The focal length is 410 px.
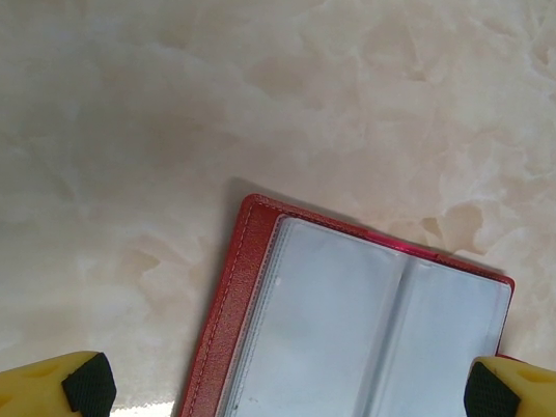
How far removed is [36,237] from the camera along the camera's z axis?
0.441 ft

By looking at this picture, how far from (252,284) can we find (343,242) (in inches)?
1.63

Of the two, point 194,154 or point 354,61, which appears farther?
point 354,61

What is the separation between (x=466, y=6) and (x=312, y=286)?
0.155 m

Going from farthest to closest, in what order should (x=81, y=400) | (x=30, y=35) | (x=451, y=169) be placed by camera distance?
1. (x=451, y=169)
2. (x=30, y=35)
3. (x=81, y=400)

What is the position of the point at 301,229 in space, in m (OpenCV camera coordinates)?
(0.009, 0.008, 0.159)

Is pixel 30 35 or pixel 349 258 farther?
pixel 349 258

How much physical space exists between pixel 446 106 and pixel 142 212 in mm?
148

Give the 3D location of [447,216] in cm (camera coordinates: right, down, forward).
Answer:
(8.4, 0.4, 20.0)

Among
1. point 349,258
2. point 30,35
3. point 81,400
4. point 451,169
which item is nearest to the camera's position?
point 81,400

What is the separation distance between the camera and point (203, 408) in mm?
152

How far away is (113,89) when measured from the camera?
0.465 ft

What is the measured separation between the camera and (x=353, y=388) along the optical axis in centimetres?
17.1

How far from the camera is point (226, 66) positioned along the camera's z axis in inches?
6.14

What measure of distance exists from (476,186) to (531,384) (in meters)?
0.150

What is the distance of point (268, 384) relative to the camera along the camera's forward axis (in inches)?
6.18

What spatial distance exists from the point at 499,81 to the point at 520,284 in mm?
111

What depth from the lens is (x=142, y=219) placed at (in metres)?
0.147

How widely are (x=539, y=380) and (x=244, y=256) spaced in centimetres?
10.2

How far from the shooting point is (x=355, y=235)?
0.569 feet

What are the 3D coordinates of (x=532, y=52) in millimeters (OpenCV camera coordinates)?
(136, -83, 217)

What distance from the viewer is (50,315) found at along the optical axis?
0.137 metres

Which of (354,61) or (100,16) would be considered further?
(354,61)
